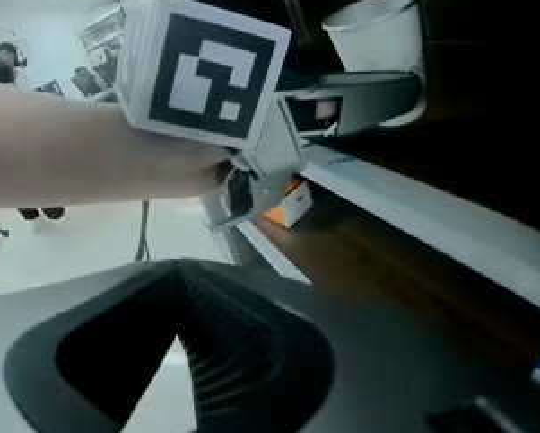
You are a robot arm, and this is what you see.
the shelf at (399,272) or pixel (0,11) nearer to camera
The shelf at (399,272).
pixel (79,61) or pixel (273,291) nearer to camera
Pixel (273,291).
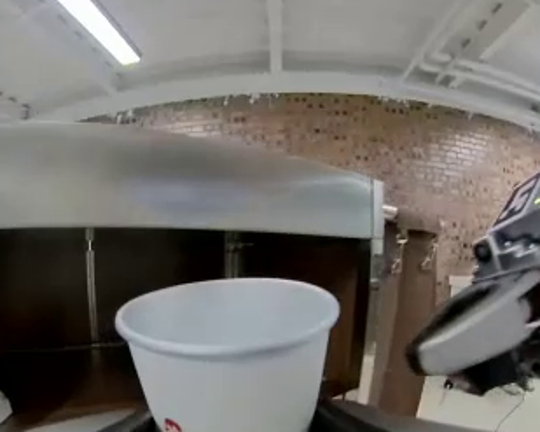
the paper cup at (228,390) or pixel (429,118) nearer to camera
The paper cup at (228,390).
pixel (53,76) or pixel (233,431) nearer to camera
Pixel (233,431).
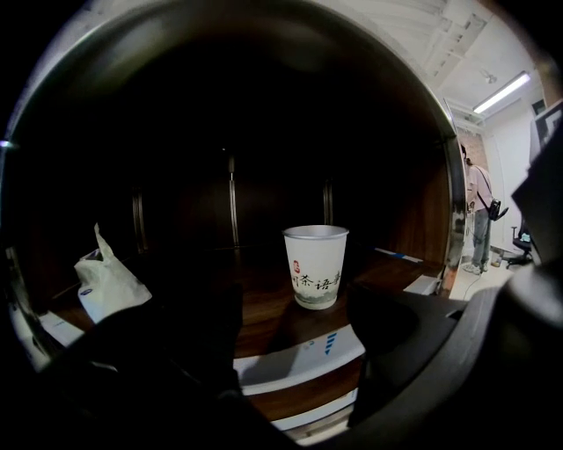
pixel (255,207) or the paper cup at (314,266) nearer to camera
The paper cup at (314,266).
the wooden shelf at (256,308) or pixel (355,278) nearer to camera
The wooden shelf at (256,308).
